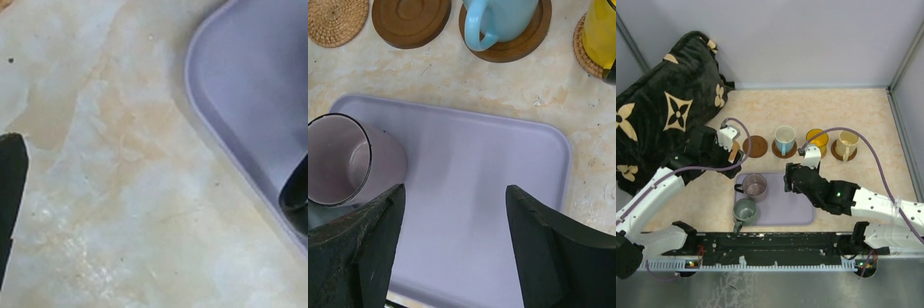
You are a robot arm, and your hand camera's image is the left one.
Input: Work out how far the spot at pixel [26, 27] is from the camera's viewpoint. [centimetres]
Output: Approx. 28.8 centimeters.
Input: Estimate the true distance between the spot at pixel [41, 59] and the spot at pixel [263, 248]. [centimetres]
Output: Approx. 14.8 centimeters.
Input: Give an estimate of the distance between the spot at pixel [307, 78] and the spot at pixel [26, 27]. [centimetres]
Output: Approx. 14.1 centimeters.
